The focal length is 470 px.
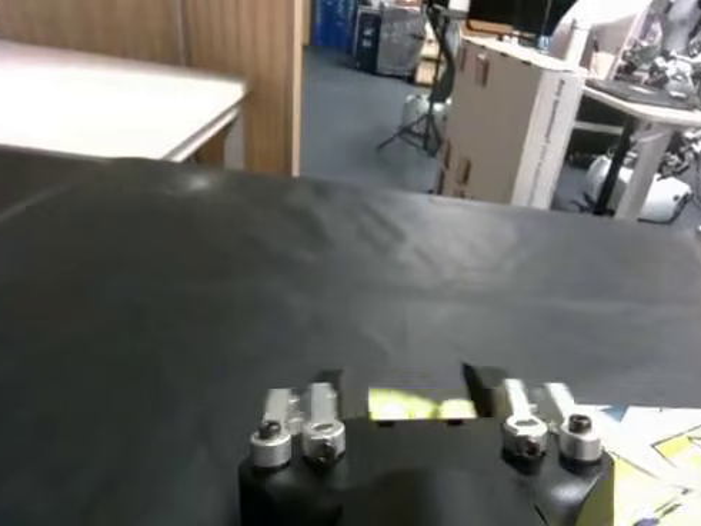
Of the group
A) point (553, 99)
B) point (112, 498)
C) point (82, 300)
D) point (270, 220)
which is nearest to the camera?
point (112, 498)

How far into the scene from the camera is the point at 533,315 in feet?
1.181

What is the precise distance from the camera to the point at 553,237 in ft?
1.581

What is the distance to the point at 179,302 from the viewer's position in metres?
0.332

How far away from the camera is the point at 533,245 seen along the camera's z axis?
0.462 m

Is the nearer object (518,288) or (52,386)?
(52,386)

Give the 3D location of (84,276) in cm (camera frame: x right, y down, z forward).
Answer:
(-18.6, 1.0, 34.7)

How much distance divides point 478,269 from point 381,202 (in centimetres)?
14.6

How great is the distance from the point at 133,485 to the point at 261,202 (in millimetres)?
307

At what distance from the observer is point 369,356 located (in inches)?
11.90

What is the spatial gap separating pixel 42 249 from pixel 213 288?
136 millimetres

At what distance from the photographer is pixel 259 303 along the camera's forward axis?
33.9 cm

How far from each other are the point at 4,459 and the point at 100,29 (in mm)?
1190

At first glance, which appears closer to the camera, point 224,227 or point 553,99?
point 224,227

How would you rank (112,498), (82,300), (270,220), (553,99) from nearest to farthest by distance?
(112,498) → (82,300) → (270,220) → (553,99)

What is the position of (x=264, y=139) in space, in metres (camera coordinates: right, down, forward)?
(-0.197, -0.287, 1.116)

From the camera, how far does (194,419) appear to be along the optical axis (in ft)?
0.821

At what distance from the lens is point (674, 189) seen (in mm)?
2561

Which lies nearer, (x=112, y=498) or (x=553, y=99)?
(x=112, y=498)

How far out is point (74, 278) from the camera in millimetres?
346

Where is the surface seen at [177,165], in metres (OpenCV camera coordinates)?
(-0.191, -0.109, 0.540)

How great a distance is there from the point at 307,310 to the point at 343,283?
4.5cm

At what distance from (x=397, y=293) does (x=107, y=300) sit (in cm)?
20.2
